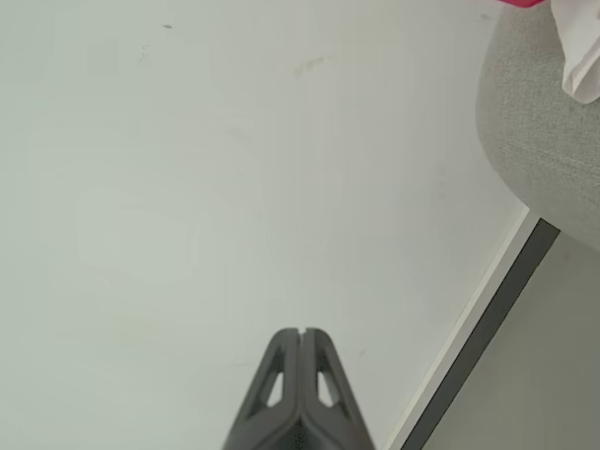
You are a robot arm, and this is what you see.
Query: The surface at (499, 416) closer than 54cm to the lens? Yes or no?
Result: No.
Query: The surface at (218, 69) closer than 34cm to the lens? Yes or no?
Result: No.
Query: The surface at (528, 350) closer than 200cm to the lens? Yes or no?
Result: Yes.
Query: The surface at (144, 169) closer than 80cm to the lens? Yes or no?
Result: Yes.
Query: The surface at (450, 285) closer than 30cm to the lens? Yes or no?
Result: No.
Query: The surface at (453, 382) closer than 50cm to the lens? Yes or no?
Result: No.
